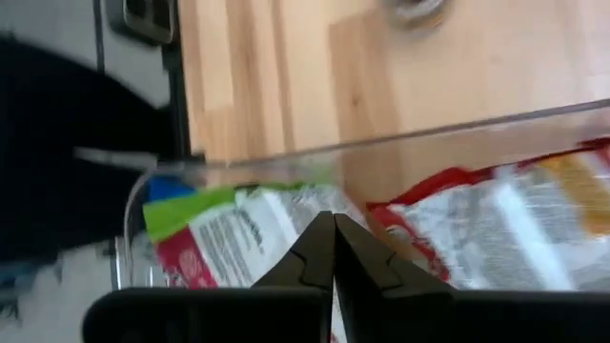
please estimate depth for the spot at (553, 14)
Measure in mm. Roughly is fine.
162 millimeters
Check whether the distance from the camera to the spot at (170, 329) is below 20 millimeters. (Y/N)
N
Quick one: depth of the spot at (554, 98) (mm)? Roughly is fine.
161 millimeters
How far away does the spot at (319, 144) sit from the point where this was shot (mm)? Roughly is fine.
223 millimeters
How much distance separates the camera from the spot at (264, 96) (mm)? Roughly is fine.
245 millimeters
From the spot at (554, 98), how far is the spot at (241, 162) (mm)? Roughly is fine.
207 millimeters
